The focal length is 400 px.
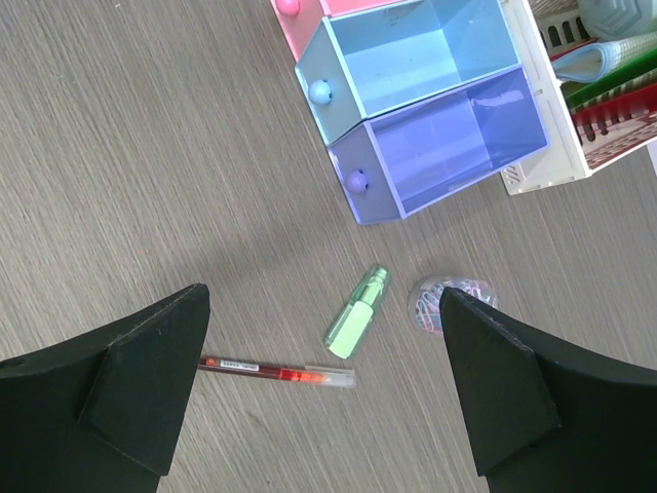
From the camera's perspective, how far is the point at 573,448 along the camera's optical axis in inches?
2.69

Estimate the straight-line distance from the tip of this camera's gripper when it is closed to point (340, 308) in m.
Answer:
0.20

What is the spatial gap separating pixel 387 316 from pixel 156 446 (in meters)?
0.27

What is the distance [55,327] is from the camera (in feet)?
0.91

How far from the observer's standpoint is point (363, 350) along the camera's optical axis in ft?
1.16

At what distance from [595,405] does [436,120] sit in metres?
0.36

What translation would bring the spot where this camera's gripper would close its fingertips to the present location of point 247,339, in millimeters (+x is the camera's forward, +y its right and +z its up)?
(170, -63, -56)

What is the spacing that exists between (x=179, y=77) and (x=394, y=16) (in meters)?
0.18

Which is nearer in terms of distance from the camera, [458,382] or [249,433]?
[458,382]

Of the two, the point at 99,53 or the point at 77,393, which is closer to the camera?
the point at 77,393

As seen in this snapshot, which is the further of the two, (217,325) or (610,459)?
(217,325)

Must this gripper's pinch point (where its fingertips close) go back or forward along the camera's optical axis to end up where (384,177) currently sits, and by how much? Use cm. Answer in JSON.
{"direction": "forward", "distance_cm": 13.7}

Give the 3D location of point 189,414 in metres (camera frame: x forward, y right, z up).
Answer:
(0.302, -0.106, -0.127)

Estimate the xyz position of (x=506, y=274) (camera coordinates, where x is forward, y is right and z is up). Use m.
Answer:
(0.410, 0.181, -0.029)

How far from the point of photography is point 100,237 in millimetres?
289

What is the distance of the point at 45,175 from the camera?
0.28 meters

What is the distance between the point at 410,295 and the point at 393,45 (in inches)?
9.21

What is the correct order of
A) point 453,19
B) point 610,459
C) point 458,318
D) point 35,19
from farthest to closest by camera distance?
point 453,19, point 35,19, point 458,318, point 610,459

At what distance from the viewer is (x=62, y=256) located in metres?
0.28

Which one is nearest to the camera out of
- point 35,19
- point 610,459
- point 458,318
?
point 610,459

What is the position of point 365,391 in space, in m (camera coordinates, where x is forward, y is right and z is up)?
(0.351, 0.031, -0.127)

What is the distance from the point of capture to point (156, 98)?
30.7cm

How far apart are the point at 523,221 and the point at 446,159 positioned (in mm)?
112

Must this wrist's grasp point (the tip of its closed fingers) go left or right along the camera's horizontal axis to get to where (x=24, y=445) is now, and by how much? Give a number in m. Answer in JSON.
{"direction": "left", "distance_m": 0.045}

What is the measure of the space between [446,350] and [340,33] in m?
0.29

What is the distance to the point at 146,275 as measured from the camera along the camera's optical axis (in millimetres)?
297

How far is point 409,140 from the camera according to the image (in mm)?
377
